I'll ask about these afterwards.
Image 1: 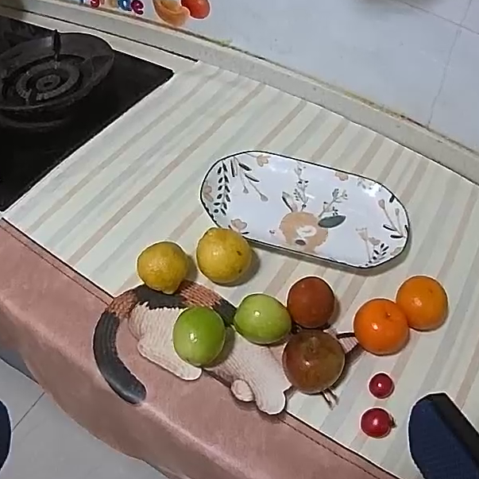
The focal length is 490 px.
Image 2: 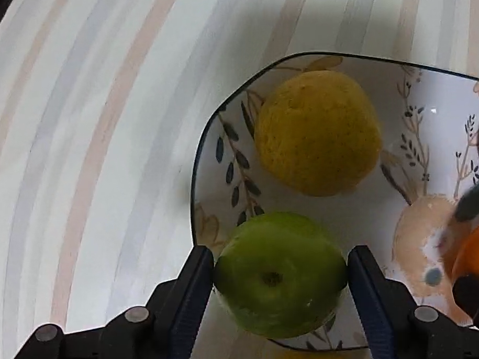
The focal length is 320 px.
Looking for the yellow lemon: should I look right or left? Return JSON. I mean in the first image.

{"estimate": "left"}

